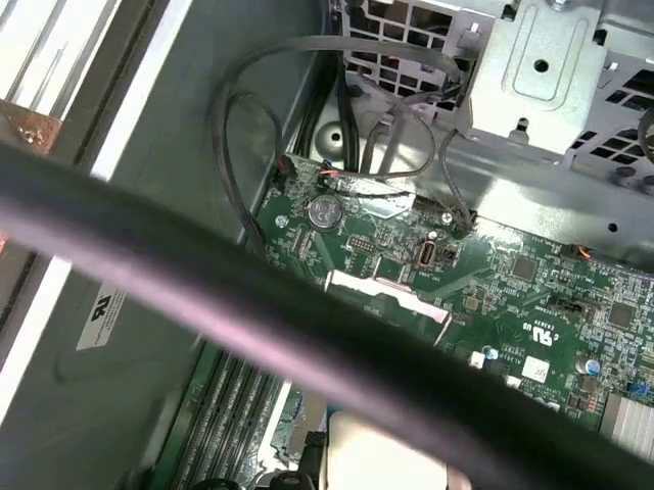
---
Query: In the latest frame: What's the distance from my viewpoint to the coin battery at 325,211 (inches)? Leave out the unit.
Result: 9.7
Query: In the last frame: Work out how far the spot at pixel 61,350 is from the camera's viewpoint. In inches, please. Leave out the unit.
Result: 5.0
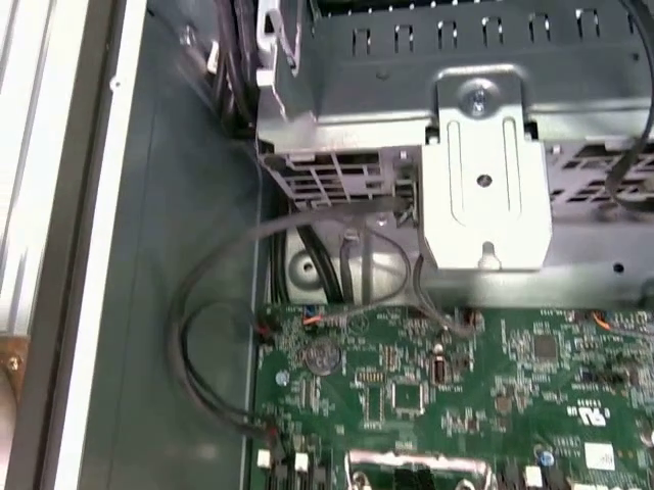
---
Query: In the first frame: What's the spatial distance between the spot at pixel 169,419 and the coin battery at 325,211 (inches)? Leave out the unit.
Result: 6.1
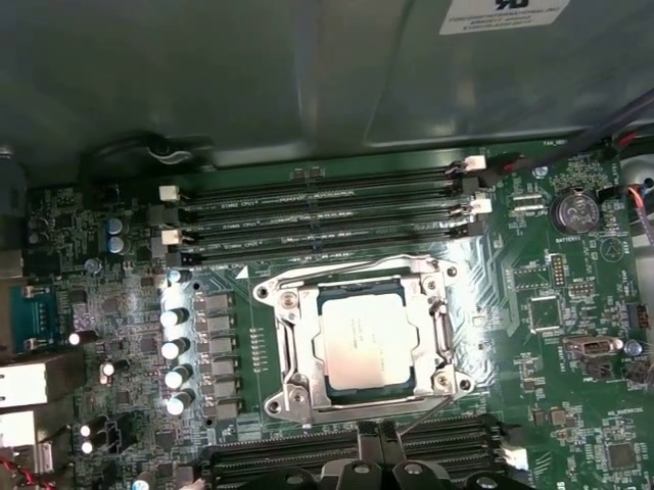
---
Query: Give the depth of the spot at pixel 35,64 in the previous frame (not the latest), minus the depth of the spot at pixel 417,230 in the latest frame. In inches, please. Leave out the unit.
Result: 3.3
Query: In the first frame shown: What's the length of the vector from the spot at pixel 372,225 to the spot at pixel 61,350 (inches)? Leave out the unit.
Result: 6.8
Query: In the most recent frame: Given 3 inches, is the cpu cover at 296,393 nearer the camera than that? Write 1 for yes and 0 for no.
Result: 0
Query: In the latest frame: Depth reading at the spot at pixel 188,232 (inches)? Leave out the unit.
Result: 7.7
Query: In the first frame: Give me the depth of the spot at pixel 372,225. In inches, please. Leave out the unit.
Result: 9.8
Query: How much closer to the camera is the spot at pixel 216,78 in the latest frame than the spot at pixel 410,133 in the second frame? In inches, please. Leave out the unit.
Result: 1.0
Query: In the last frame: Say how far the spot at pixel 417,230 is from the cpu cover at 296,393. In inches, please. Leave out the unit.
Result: 3.9
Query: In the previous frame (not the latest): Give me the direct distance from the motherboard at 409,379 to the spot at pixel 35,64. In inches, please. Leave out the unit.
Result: 13.0
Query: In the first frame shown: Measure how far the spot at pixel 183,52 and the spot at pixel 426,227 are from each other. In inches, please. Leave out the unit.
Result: 6.5
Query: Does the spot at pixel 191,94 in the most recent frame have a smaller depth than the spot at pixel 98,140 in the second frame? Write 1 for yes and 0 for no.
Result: 0
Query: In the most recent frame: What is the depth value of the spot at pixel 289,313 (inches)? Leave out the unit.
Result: 7.7
